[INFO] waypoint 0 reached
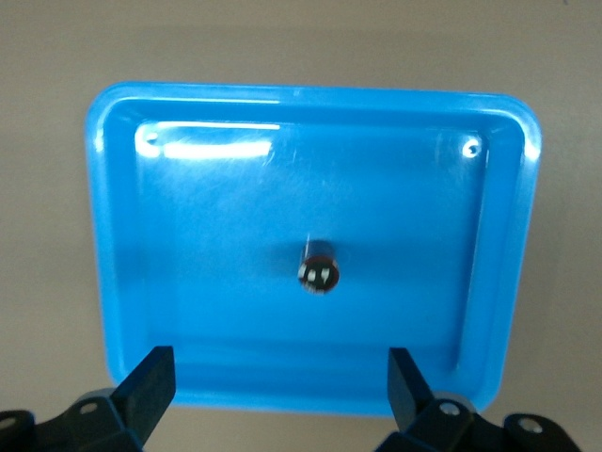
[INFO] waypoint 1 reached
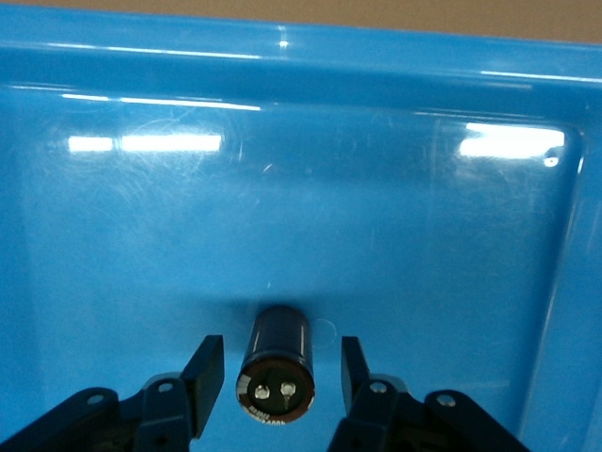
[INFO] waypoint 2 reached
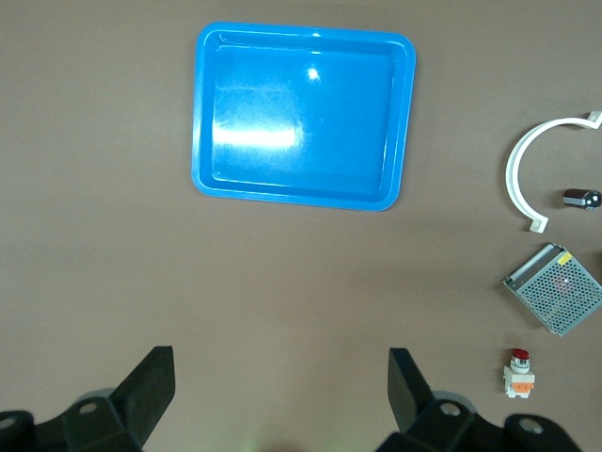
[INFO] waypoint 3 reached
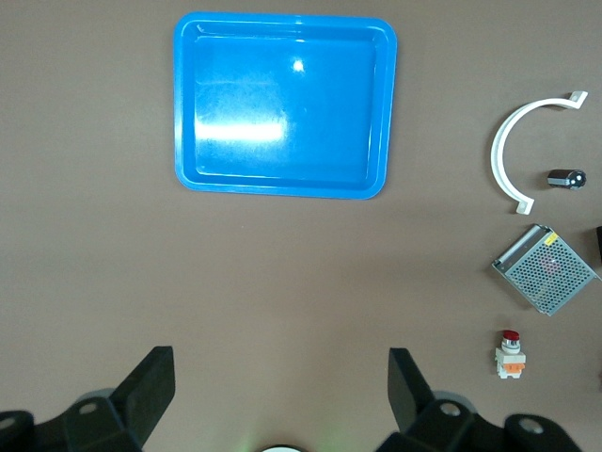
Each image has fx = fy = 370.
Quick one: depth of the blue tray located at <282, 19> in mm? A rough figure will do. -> 530
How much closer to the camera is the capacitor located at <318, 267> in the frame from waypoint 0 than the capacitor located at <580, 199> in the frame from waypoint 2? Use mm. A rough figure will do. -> 275
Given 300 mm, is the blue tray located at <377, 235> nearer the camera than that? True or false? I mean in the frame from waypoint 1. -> true
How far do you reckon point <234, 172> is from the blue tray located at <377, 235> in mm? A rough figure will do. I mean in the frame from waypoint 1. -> 72
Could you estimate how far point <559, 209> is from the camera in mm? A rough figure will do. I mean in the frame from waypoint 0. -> 301
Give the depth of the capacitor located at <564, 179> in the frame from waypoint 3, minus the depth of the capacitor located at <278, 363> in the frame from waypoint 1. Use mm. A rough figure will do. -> 414
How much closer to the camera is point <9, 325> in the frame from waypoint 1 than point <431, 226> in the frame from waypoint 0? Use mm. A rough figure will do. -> 126
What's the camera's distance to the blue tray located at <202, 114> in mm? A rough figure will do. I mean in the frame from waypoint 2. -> 577
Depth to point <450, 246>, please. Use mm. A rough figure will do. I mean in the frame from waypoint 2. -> 609
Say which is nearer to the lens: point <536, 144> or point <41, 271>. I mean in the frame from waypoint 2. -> point <536, 144>
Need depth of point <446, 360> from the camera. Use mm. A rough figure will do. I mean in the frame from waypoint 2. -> 642
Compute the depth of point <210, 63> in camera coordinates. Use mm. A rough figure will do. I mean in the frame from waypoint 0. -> 282
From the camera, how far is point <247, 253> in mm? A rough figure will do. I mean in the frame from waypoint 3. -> 628
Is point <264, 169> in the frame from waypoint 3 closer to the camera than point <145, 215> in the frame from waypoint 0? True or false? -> false
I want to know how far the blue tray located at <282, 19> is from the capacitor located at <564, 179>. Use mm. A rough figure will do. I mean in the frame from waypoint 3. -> 486
